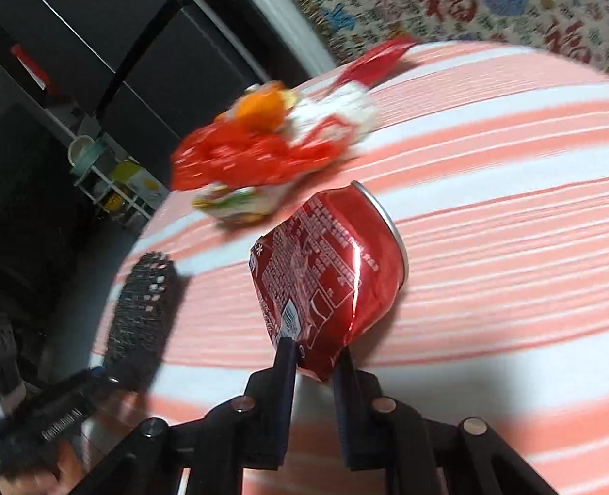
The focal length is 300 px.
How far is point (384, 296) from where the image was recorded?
9.6cm

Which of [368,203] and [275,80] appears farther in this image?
[275,80]

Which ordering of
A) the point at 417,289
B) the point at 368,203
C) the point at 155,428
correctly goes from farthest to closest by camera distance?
the point at 417,289 → the point at 368,203 → the point at 155,428

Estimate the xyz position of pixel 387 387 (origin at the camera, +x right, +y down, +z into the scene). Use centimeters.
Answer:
(3.5, 5.9, 11.2)

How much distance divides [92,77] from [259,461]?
3.673ft

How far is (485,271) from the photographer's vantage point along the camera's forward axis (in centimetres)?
11.5

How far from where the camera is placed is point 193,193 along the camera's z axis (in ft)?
1.119

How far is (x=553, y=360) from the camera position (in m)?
0.078

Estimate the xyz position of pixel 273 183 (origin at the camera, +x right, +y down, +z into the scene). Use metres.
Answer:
(-0.022, -0.046, 0.209)

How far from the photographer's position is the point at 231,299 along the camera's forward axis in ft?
0.642

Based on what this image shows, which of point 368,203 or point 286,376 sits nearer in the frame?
point 286,376

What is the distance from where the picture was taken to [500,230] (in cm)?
12.1

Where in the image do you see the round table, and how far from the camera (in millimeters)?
(560,223), 103 millimeters

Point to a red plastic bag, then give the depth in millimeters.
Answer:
(249, 155), 195 millimeters

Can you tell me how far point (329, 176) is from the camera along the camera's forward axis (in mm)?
212

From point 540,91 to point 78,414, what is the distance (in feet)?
1.289

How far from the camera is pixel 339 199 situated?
0.110m

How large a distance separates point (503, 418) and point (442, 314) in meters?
0.053

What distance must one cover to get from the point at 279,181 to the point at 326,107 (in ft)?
0.261

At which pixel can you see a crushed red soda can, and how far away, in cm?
(327,272), 10.0 cm
